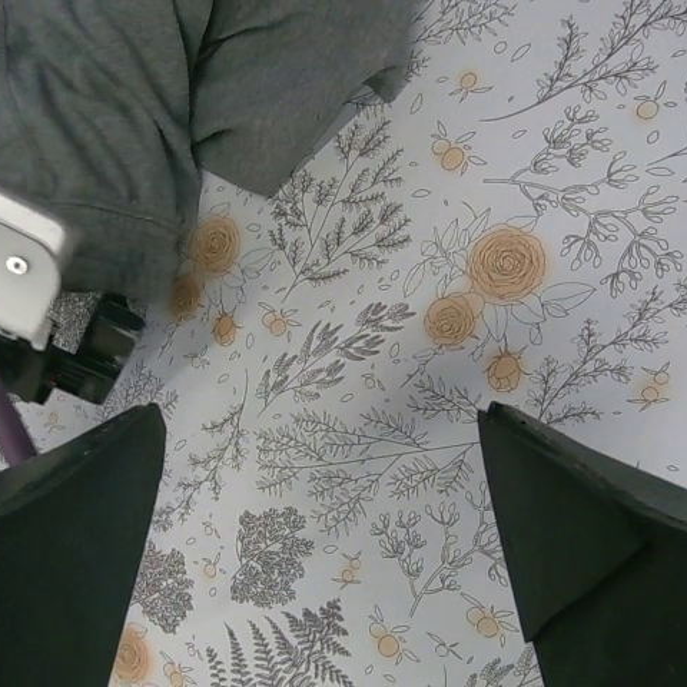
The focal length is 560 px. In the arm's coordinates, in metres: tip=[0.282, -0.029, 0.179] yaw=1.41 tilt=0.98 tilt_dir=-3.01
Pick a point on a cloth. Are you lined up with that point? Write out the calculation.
Cloth: at (110, 115)
Going straight down, the gripper lands at: (445, 392)
Gap right in the picture ≈ -0.166 m
Gap up in the picture ≈ 0.152 m
Picture right, in the arm's axes = (cos(yaw), sin(yaw)) = (cos(1.41), sin(1.41)) = (0.160, 0.987)
Picture up, in the arm's axes = (-sin(yaw), cos(yaw)) = (-0.987, 0.160)
Move = gap right × picture right + gap up × picture up = -0.166 × (0.160, 0.987) + 0.152 × (-0.987, 0.160) = (-0.177, -0.140) m
New position = tip + move = (0.282, -0.029) + (-0.177, -0.140) = (0.105, -0.169) m
Length of the move = √((-0.177)² + (-0.140)²) = 0.226 m
Lined up (within 0.02 m)? 0.226 ≥ 0.02, so no
